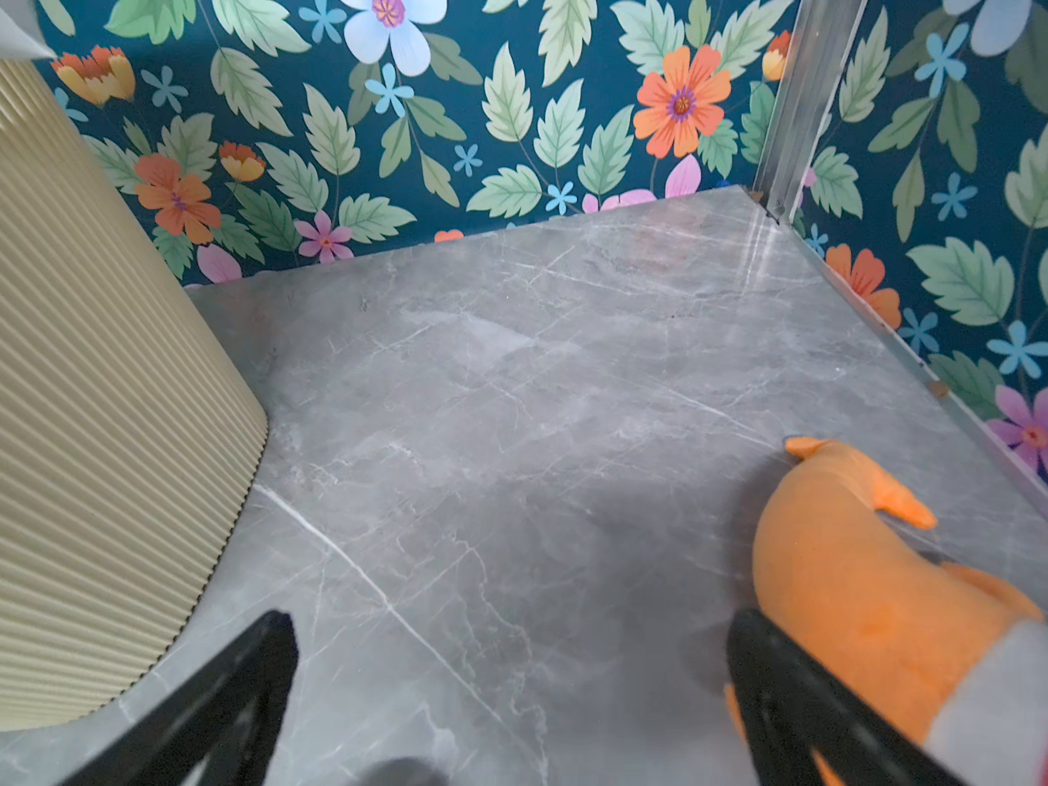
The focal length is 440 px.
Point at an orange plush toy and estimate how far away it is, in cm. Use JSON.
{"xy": [855, 585], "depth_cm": 15.2}
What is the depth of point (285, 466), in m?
0.302
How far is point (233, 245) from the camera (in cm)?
47.2
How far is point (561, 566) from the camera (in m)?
0.230
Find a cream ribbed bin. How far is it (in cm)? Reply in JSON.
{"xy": [18, 409], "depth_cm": 16.0}
